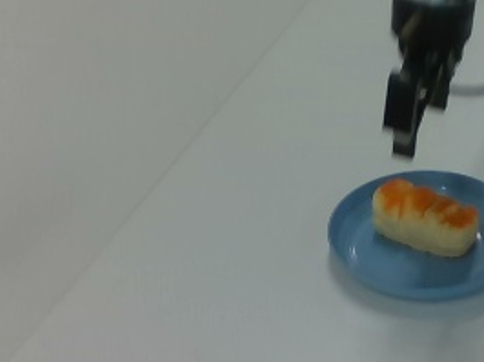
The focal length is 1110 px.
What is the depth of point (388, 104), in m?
0.989
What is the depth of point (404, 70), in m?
0.986
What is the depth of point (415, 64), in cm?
99.5
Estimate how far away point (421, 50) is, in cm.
98.1
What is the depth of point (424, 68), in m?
0.991
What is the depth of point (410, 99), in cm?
97.7
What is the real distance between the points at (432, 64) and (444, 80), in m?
0.087
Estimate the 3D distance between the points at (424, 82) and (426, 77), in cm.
0.6
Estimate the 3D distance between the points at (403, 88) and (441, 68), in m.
0.053
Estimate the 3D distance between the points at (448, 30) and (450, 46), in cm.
1.8
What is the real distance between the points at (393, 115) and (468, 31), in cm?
10.2
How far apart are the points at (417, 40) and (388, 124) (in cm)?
8.0
